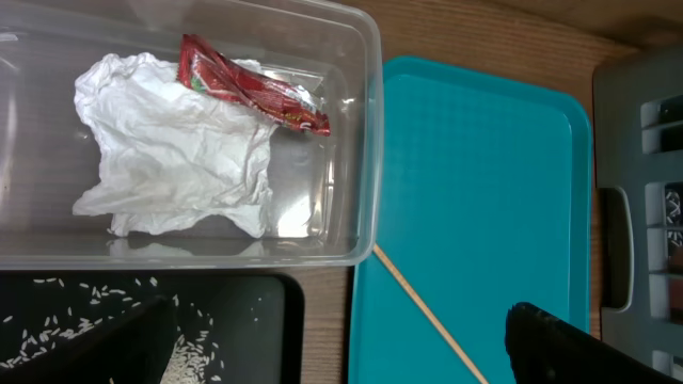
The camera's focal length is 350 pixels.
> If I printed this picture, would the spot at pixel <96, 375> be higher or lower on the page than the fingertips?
Lower
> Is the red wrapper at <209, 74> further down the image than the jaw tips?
No
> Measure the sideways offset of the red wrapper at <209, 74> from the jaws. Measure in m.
Left: 0.109 m
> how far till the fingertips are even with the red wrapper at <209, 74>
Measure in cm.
22.5 cm
